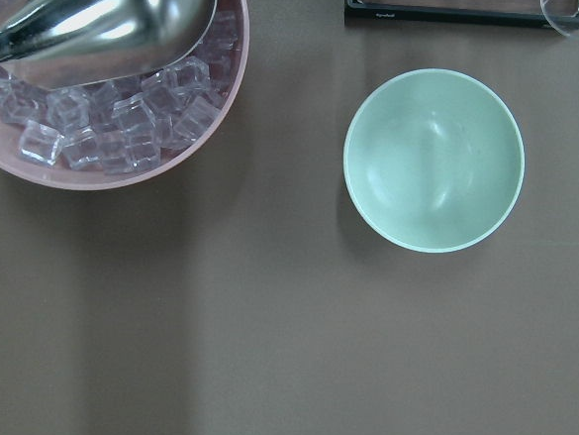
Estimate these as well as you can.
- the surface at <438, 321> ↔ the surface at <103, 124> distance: 307 mm
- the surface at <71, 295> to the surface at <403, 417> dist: 292 mm
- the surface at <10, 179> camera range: 370 mm
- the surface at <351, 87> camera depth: 388 mm
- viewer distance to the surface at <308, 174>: 384 mm
